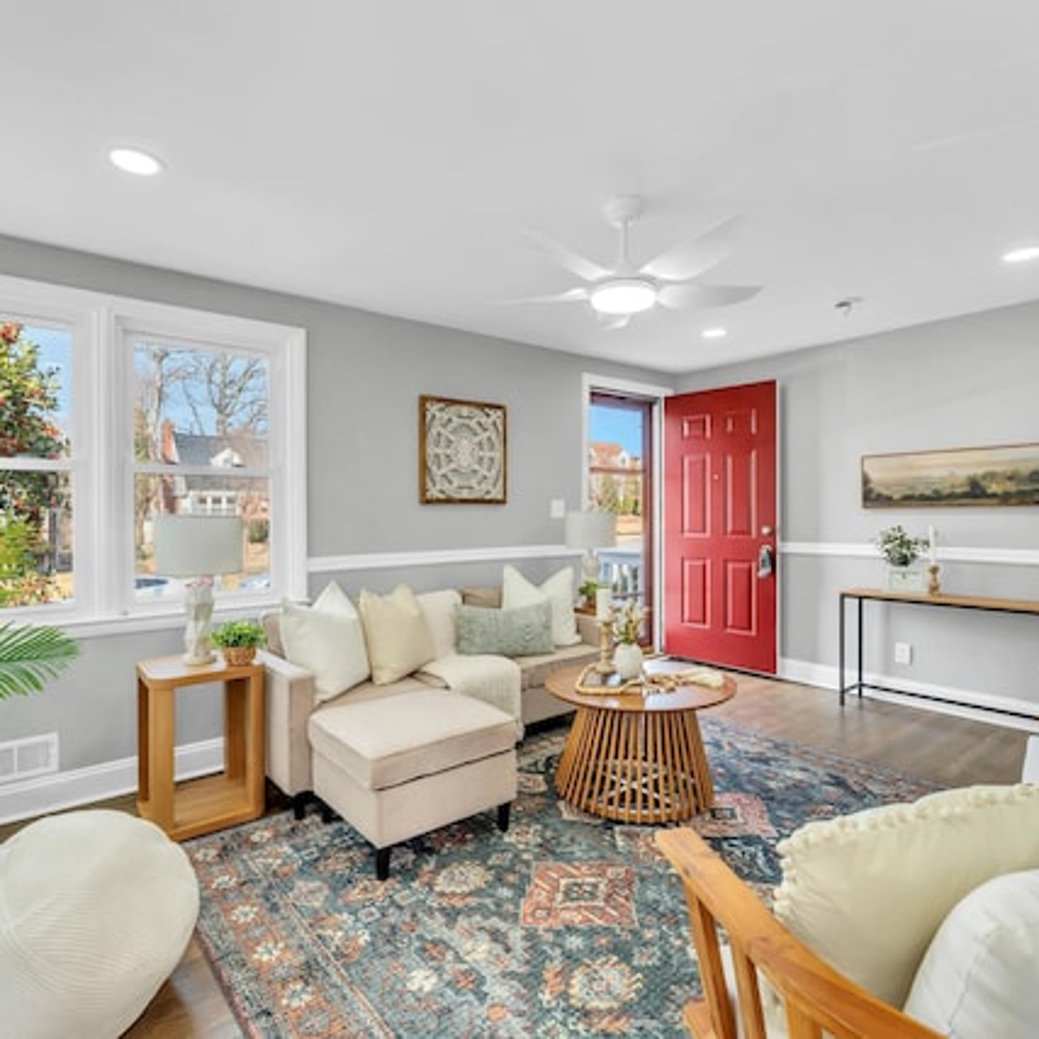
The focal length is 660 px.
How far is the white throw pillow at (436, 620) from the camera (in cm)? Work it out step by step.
Endpoints: (437, 590), (454, 654)
Real size: about 36.7 cm
Apparent size = sqrt((454 - 437)^2 + (654 - 590)^2) = 66 px
Depth = focal length * real size / apparent size = 660 * 36.7 / 66 = 367.0 cm
